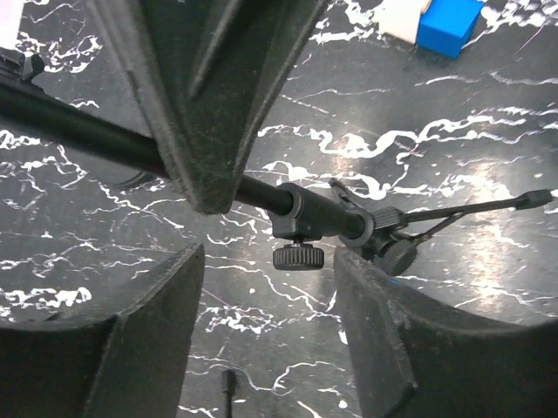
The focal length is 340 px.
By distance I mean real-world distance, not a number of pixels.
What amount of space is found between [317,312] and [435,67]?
24.9 centimetres

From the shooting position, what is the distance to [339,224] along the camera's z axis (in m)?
0.16

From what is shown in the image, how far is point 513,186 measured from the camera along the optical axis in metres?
0.28

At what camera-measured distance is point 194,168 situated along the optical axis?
98 millimetres

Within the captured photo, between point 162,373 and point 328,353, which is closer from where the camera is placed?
point 162,373

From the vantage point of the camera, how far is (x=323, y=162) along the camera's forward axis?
330 mm

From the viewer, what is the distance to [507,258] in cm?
27.1

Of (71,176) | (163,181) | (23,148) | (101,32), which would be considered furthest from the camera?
(23,148)

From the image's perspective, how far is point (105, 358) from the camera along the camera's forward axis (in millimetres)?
64

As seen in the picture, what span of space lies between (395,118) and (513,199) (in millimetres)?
119

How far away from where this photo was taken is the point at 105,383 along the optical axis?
6.5cm

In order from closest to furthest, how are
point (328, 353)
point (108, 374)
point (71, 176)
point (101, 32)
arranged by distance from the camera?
point (108, 374)
point (101, 32)
point (328, 353)
point (71, 176)

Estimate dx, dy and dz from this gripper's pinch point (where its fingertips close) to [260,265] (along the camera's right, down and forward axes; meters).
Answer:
(-0.010, 0.034, 0.184)

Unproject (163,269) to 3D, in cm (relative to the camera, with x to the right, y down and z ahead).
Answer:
(-3.5, 1.8, 10.9)

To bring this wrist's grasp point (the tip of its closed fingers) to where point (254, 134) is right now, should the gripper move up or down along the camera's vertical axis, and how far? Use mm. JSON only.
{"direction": "up", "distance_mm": 42}

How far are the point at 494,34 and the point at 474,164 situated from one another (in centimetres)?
12.0

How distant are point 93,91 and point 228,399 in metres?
0.40

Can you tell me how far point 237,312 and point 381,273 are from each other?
0.25 meters

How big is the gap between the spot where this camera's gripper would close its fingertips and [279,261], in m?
0.006

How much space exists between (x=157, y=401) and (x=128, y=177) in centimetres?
33.0

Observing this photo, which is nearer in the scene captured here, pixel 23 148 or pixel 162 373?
pixel 162 373

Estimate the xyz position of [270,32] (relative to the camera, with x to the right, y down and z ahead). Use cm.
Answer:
(-0.1, -5.2, 9.9)

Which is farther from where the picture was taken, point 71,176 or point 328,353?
point 71,176

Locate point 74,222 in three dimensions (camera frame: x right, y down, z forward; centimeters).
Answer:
(-24.2, 1.3, 41.5)

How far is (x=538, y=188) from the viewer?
0.27 meters

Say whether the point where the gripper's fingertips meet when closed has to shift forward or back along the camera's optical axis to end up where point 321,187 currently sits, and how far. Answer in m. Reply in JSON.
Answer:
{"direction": "forward", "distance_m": 0.177}

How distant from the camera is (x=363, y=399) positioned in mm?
106
